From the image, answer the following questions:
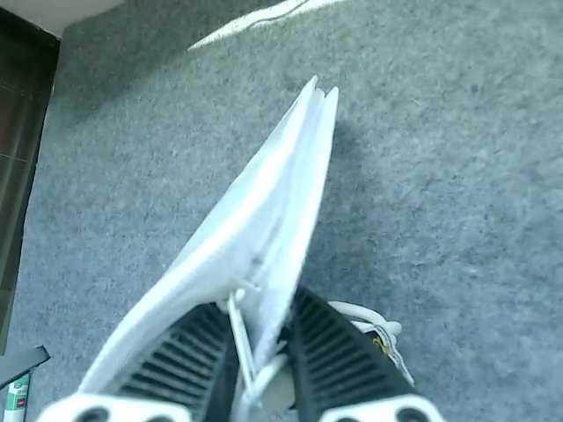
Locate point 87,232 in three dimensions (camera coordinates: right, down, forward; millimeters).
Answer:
(-228, 24, 446)

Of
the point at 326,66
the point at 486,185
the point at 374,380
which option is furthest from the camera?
the point at 326,66

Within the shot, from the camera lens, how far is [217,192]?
34.2cm

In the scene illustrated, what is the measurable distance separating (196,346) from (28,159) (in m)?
0.60

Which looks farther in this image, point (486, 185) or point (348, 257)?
point (348, 257)

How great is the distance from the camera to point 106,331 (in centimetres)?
39.3

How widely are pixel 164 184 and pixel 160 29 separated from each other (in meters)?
0.18

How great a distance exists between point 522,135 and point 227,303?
0.19 meters

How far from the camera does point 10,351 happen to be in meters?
0.50

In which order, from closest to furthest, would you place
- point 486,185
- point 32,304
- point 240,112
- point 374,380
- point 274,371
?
point 374,380
point 274,371
point 486,185
point 240,112
point 32,304

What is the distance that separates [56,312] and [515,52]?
1.634 feet

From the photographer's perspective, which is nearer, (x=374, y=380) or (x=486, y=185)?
(x=374, y=380)

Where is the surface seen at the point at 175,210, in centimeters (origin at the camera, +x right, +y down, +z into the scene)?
(-10.8, -0.1, 36.9)

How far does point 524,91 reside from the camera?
0.22 metres

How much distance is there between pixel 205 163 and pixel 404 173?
7.31 inches

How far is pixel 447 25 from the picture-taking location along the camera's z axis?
252 millimetres

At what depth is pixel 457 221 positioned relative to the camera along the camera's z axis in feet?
0.73

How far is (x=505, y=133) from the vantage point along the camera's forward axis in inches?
8.63

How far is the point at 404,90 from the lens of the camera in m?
0.26

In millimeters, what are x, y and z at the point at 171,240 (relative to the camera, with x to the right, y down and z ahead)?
(-110, 27, 364)

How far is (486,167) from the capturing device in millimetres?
221

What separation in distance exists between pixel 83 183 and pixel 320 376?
46.4 cm

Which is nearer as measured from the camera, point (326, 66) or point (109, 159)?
point (326, 66)
